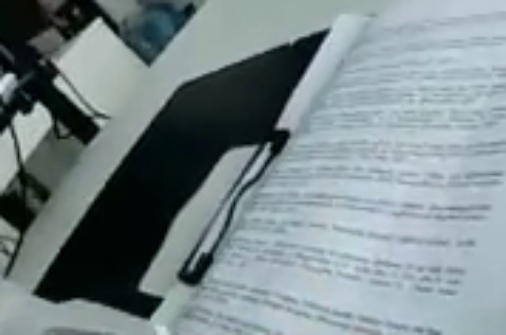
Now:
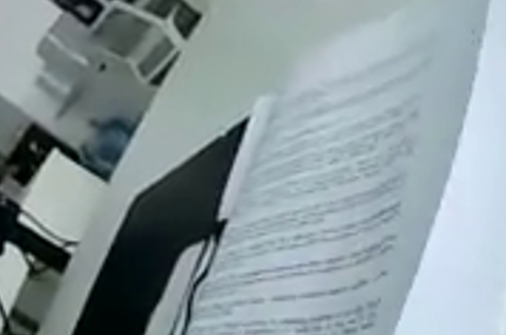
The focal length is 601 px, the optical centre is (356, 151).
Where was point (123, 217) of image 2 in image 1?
[164, 102]
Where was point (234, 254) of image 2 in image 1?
[298, 171]
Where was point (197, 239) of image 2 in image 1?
[248, 142]
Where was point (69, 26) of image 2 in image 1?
out of view
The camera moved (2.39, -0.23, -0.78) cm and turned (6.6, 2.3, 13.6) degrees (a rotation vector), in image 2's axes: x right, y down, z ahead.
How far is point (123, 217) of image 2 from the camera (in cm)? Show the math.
In image 1: (164, 102)
Lens distortion: too large to triangulate
Estimated depth ≈ 58.6 cm
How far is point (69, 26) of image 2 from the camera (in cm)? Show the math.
In image 1: out of view, so can't triangulate
Estimated depth ≈ 361.0 cm
